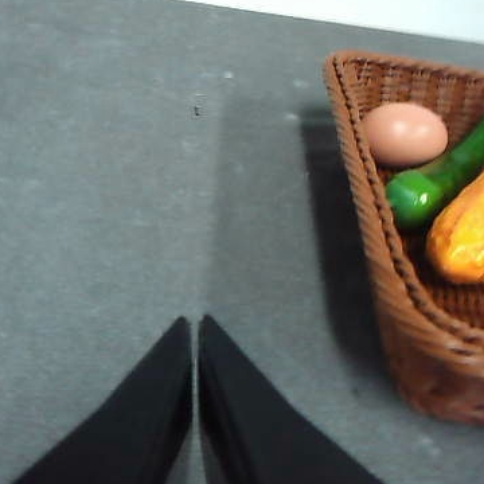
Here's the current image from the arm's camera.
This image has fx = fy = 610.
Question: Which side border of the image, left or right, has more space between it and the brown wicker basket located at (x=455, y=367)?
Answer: Left

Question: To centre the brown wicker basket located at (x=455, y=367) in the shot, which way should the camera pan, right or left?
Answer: Right

